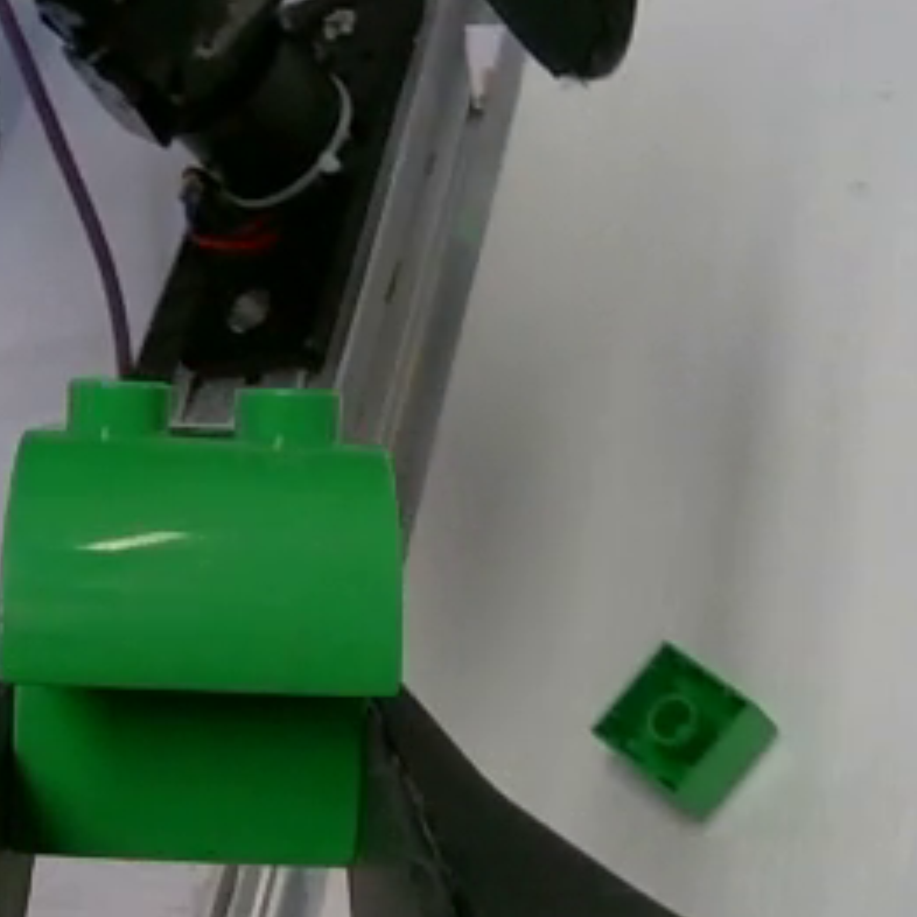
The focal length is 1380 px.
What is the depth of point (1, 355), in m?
0.67
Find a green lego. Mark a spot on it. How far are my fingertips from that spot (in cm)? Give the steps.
Where the fingertips would meet: pixel (198, 702), depth: about 14.9 cm
Green lego: pixel (687, 729), depth: about 34.9 cm
Forward = object depth - fingertip depth = 34.9 - 14.9 = 20.0 cm
Right of the fingertips: about 11.6 cm
Down from the fingertips: about 3.0 cm
Total distance = sqrt(forward^2 + right^2 + down^2) = sqrt(20.0^2 + 11.6^2 + 3.0^2) = 23.3 cm
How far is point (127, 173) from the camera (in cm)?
66.9
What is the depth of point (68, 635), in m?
0.11
